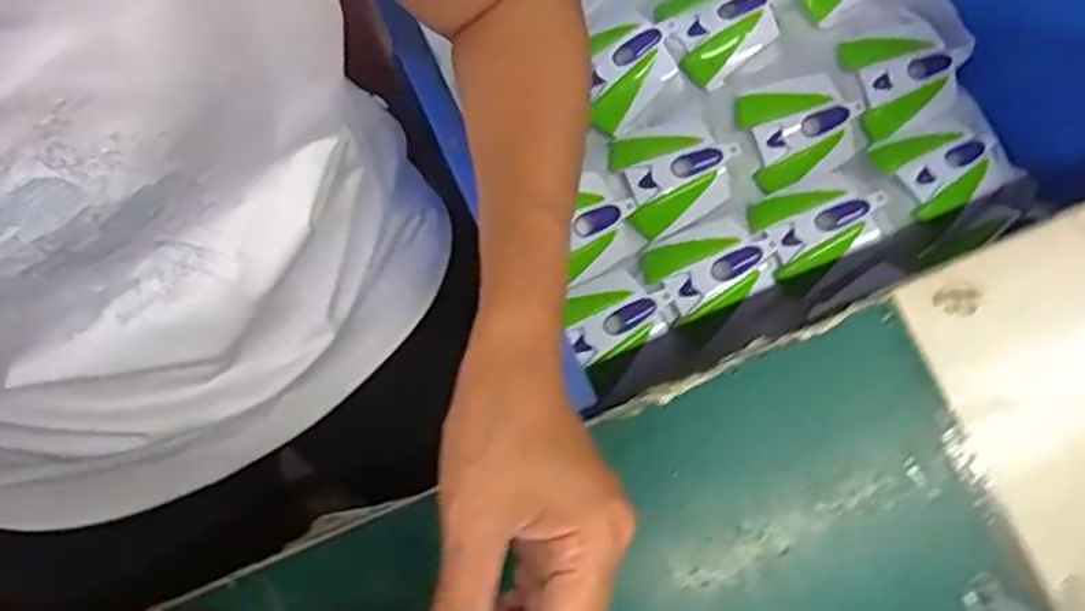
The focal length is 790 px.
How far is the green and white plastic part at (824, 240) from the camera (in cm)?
66.9
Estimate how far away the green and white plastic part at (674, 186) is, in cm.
68.5
